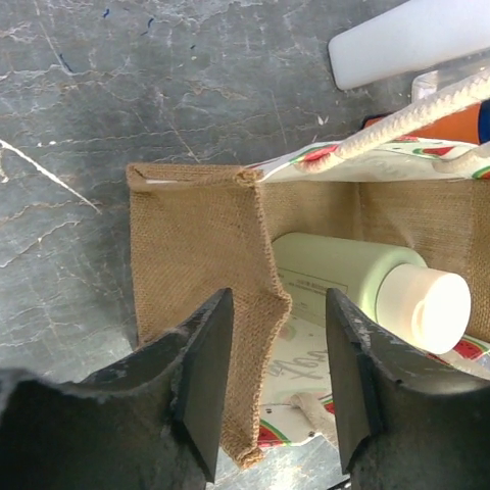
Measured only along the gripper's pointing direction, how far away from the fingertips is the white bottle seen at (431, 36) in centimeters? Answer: The forward distance from the fingertips along the gripper's axis to the white bottle seen at (431, 36) is 20.1 cm.
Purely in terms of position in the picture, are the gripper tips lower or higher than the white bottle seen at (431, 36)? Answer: The gripper tips are lower in the picture.
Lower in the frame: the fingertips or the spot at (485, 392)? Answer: The spot at (485, 392) is lower in the frame.
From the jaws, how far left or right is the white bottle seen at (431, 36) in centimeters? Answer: Compared with the fingertips, the white bottle seen at (431, 36) sits off to the side by 10.5 cm right.
